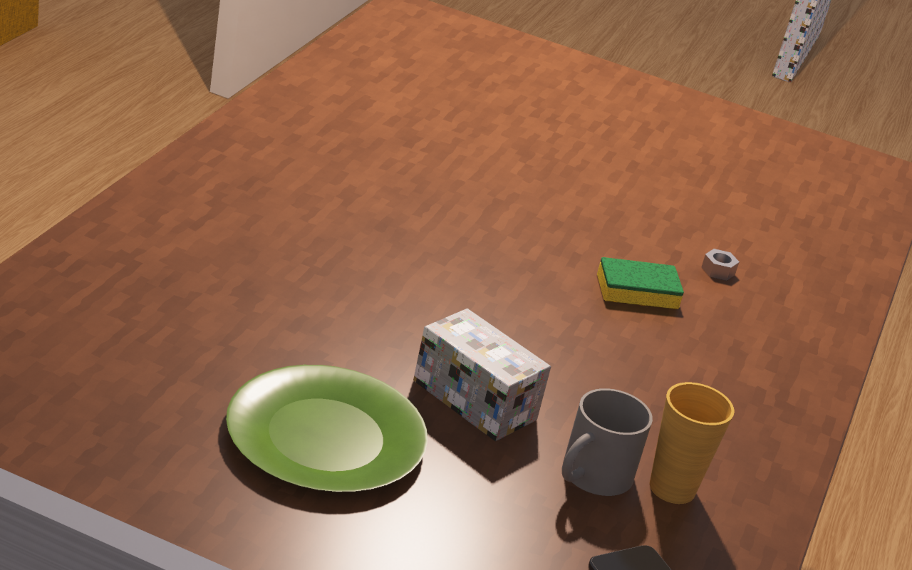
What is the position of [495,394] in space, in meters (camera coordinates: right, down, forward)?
(0.041, 0.113, 1.662)

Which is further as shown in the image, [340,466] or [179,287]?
[179,287]

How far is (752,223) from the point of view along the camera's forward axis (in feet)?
7.209

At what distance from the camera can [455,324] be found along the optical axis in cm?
172.2

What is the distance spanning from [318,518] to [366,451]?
114 mm

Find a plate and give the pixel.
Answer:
(326,427)

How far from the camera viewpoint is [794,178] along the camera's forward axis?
2337 mm

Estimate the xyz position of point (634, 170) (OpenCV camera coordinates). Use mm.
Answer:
(251, -161, 2265)

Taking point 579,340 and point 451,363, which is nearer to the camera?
point 451,363

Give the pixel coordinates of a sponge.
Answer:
[640,283]

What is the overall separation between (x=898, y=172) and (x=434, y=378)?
1016 mm

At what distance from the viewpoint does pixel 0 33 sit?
13.420 ft

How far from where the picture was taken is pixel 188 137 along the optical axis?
211.0 centimetres

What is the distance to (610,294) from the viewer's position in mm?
1951

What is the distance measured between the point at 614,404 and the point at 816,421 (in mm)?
290

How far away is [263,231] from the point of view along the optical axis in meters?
1.948

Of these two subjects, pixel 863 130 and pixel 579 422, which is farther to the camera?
pixel 863 130

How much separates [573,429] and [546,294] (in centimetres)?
33.5

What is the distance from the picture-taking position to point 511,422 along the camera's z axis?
1.688 meters
